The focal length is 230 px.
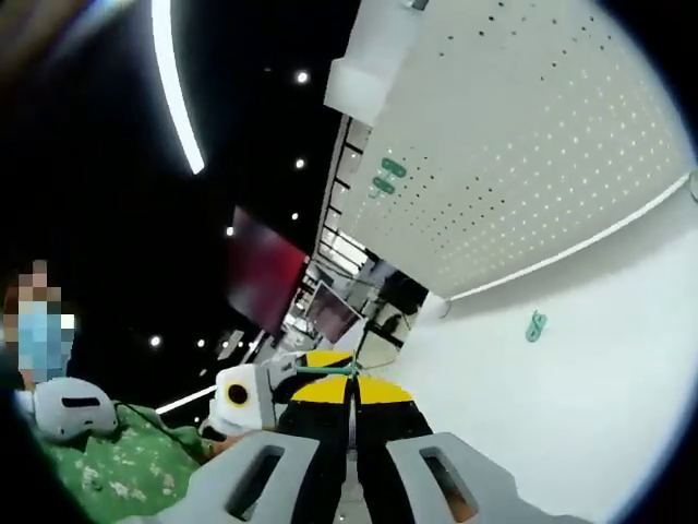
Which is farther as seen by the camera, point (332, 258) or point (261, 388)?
point (332, 258)

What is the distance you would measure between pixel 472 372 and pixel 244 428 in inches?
14.43

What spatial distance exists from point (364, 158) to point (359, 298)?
4.97 meters

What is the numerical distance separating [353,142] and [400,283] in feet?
8.92

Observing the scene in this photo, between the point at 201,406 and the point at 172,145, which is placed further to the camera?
the point at 201,406

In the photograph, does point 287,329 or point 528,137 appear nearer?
point 528,137

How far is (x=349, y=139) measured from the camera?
369.7 cm

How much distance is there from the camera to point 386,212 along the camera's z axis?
45.3 centimetres

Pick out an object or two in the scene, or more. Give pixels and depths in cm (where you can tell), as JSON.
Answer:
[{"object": "white tabletop", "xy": [589, 360]}, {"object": "pegboard", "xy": [524, 142], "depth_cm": 18.7}, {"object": "plates", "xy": [384, 177], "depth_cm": 37.5}]

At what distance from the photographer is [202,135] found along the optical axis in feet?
5.64

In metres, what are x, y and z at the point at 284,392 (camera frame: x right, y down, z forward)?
(-0.075, 0.134, 0.220)

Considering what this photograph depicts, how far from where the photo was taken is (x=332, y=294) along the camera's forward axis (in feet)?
3.09

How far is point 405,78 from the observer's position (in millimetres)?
204

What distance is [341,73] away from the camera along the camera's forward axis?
198.0 centimetres

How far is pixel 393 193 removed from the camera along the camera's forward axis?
39.9 cm

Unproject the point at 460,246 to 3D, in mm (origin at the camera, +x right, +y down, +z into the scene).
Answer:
(210, -47, 412)

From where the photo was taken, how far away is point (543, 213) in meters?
0.24

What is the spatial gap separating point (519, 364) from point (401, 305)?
2.71 m
